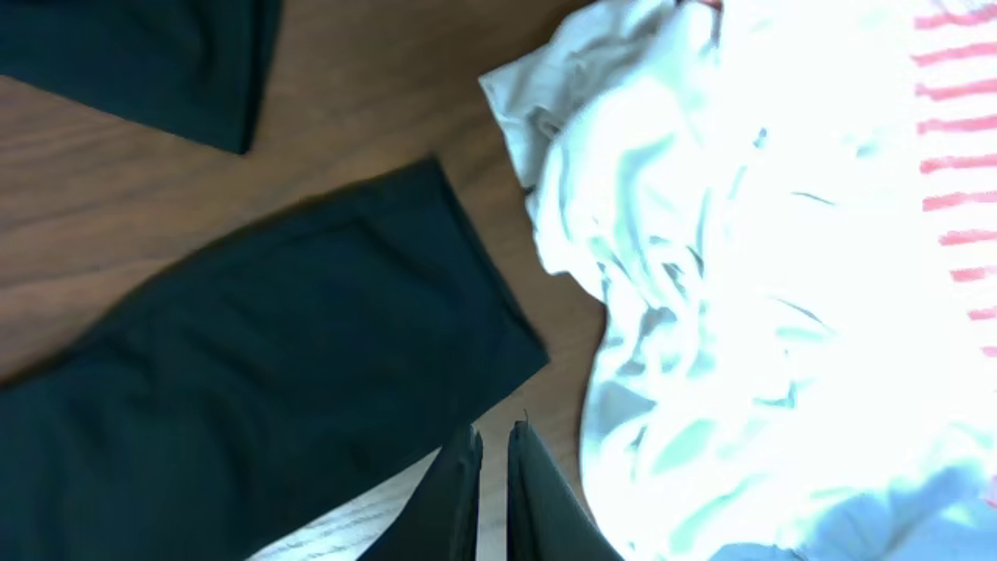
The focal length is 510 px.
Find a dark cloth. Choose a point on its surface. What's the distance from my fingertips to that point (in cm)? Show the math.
Where the fingertips would meet: at (492, 464), depth ~ 9.5 cm
Dark cloth: at (302, 357), depth ~ 25.4 cm
Forward = object depth - fingertip depth = 25.4 - 9.5 = 15.9 cm
Right of the fingertips ~ -9.6 cm
Down from the fingertips ~ 0.5 cm
Total distance = sqrt(forward**2 + right**2 + down**2) = sqrt(15.9**2 + (-9.6)**2 + 0.5**2) = 18.6 cm
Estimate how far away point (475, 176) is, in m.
0.269
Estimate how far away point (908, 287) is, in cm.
26.2
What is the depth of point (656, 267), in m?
0.233
